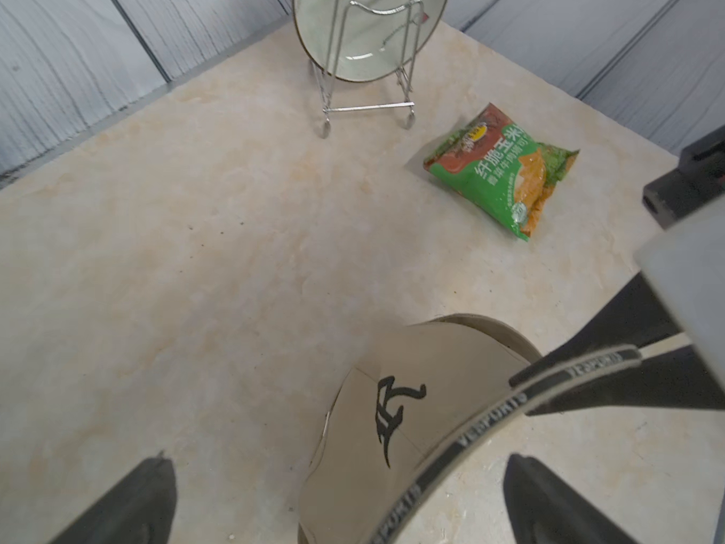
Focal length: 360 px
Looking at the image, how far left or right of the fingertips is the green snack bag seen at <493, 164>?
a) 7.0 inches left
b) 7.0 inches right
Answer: b)
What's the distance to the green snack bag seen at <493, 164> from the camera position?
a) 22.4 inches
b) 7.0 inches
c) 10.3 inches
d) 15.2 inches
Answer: d)
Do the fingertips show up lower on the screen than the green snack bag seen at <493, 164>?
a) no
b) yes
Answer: b)
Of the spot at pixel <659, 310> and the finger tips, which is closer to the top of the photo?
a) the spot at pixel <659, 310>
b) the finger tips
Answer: a)
